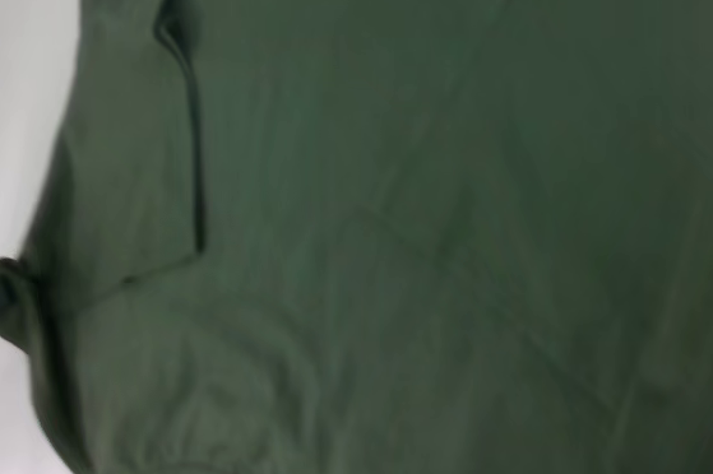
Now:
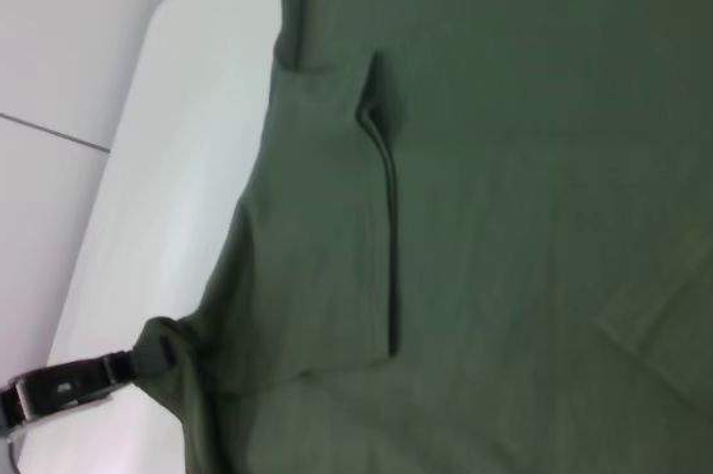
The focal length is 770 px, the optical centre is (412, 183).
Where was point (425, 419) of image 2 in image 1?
[229, 303]
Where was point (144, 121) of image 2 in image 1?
out of view
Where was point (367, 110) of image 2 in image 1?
[165, 25]
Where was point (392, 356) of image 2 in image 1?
[200, 252]
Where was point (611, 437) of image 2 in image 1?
[370, 288]
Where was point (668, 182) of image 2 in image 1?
[409, 63]
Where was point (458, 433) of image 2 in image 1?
[255, 309]
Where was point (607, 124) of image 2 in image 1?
[363, 16]
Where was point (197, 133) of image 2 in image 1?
[17, 67]
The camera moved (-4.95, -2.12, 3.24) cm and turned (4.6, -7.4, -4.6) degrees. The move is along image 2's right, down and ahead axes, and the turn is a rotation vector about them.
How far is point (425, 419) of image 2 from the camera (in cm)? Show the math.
Same point in image 1: (229, 303)
Lens distortion: small
Corrected for the turn = (229, 303) rotated by (-4.6, 7.4, 4.6) degrees = (318, 353)
Shift in x = 318 − 425 = -107 px
Pixels from centre = 318 − 412 = -94 px
Depth = (focal length × move right − pixels from centre × move ahead) ÷ shift = (770 × (-4.95) − (-94) × 3.24) ÷ (-107) = (-3811.5 − (-304.56)) ÷ (-107) = -3506.94 ÷ (-107) = 32.8 cm
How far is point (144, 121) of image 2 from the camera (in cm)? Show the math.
Same point in image 1: out of view, so can't triangulate
Estimated depth ≈ 73.0 cm
